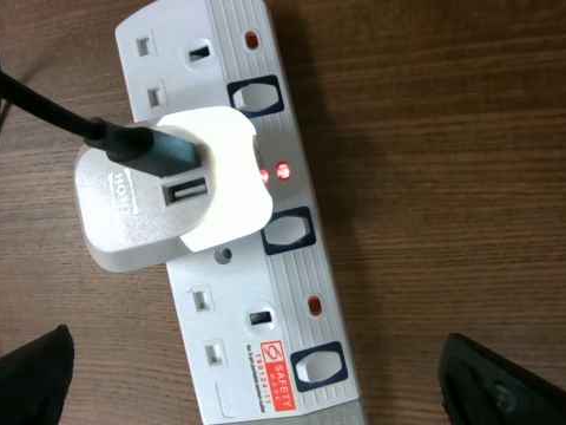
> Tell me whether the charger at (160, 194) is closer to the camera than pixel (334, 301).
Yes.
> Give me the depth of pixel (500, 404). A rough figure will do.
3in.
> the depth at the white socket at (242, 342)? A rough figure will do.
6in.
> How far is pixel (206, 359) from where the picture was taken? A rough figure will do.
6in.
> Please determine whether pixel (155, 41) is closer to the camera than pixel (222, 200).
No.
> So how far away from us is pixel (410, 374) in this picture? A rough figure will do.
6in.
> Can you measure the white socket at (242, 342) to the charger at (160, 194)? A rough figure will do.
3in.
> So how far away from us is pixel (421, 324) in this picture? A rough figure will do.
6in.
